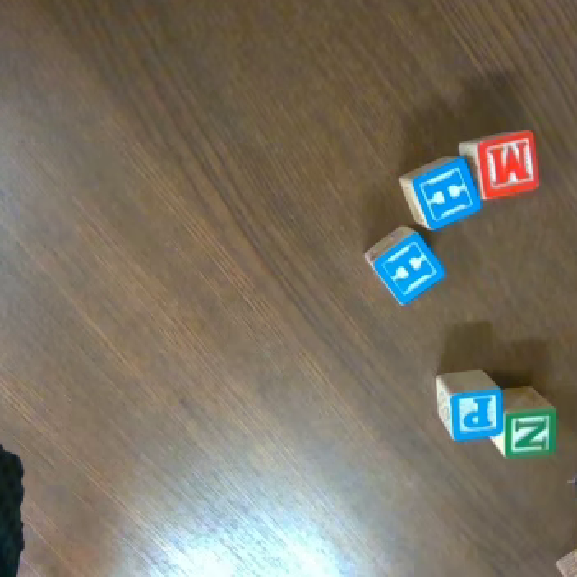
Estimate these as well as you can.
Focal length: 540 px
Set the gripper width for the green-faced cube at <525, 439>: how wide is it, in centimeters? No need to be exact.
3 centimeters.
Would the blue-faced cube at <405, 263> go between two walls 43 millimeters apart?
Yes.
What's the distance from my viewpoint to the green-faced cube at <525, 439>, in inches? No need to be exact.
12 inches.
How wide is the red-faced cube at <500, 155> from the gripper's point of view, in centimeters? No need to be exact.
3 centimeters.
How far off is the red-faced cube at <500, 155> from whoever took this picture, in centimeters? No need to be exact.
28 centimeters.
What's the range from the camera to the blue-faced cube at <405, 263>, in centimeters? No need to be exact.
29 centimeters.
